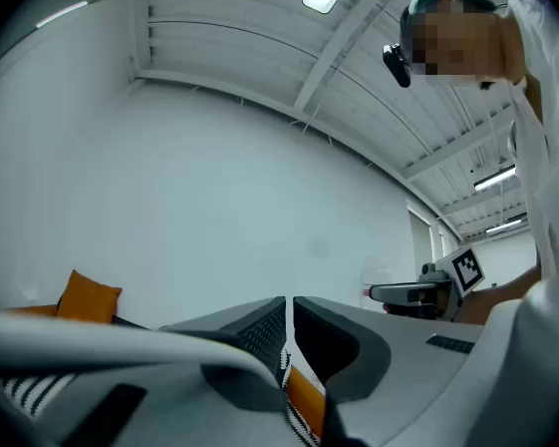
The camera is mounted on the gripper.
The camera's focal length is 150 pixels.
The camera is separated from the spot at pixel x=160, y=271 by 75 centimeters.
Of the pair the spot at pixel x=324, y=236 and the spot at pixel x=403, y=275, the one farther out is the spot at pixel x=403, y=275.
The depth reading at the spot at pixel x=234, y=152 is 115 centimeters.
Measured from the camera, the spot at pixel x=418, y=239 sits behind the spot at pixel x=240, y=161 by 80 centimeters.
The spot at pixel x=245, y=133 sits 125 centimeters from the camera.
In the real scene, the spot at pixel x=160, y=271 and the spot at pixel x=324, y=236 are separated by 119 centimeters, point to point.
